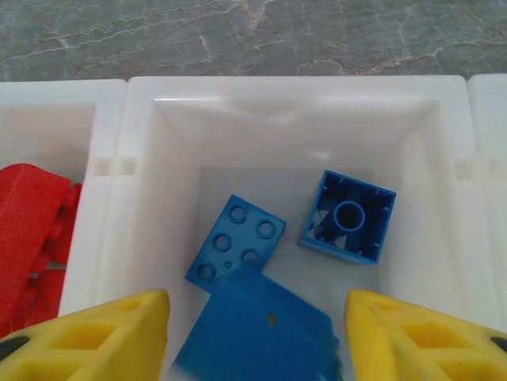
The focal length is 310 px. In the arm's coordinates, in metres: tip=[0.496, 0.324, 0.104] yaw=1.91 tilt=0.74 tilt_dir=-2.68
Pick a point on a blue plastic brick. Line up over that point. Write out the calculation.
Blue plastic brick: at (261, 337)
Going straight down, the gripper lands at: (258, 303)
Gap right in the image ≈ 0.001 m
Gap up in the image ≈ -0.010 m
Image right, in the arm's axes = (cos(yaw), sin(yaw)) = (cos(1.91), sin(1.91)) = (-0.333, 0.943)
Image up, in the arm's axes = (-sin(yaw), cos(yaw)) = (-0.943, -0.333)
Move = gap right × image right + gap up × image up = 0.001 × (-0.333, 0.943) + (-0.010) × (-0.943, -0.333) = (0.009, 0.004) m
New position = tip + move = (0.496, 0.324) + (0.009, 0.004) = (0.505, 0.328) m
Distance to move = √(0.009² + 0.004²) = 0.010 m
Lined up before moving (within 0.02 m)? 0.010 < 0.02, so yes
